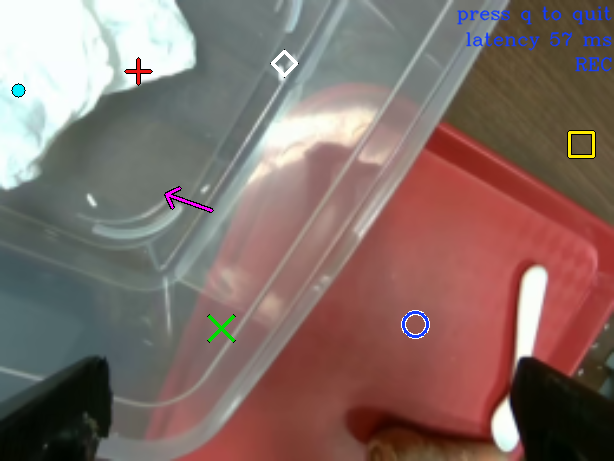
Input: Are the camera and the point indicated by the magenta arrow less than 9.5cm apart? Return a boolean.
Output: False
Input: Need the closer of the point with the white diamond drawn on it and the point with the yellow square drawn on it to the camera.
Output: The point with the white diamond drawn on it.
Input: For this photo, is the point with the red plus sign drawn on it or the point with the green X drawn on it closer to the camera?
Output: The point with the red plus sign drawn on it.
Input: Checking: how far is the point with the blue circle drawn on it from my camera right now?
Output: 26.5cm.
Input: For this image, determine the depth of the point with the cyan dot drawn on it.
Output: 13.3cm.
